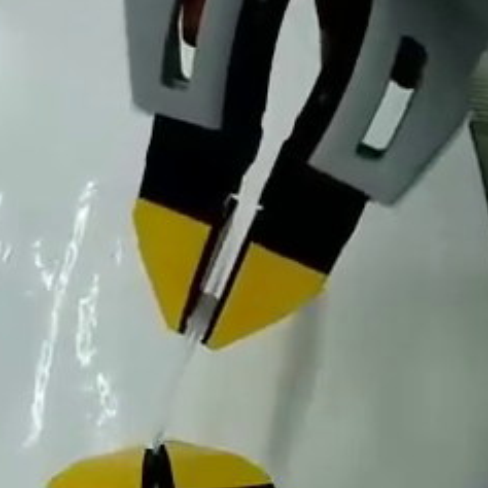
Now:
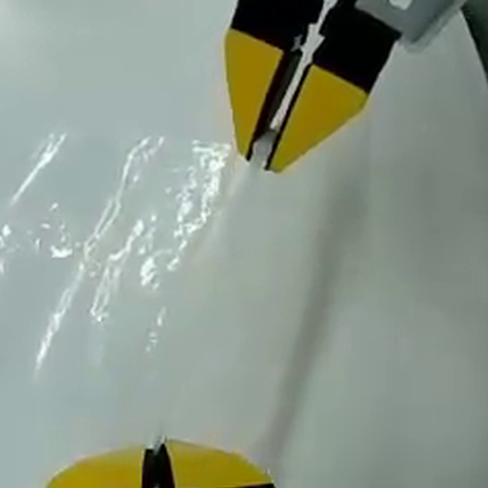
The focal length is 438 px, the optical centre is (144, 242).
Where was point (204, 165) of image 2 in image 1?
hidden
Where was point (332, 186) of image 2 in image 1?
hidden
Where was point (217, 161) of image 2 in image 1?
hidden
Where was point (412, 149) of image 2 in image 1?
hidden
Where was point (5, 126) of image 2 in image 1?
out of view
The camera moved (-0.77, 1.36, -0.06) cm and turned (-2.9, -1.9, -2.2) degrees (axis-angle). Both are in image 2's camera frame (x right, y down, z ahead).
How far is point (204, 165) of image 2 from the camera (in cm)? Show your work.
Match in image 1: hidden, so can't triangulate
Depth by eye ≈ 24.6 cm
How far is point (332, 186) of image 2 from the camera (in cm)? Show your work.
Match in image 1: hidden, so can't triangulate
Depth by eye ≈ 20.7 cm
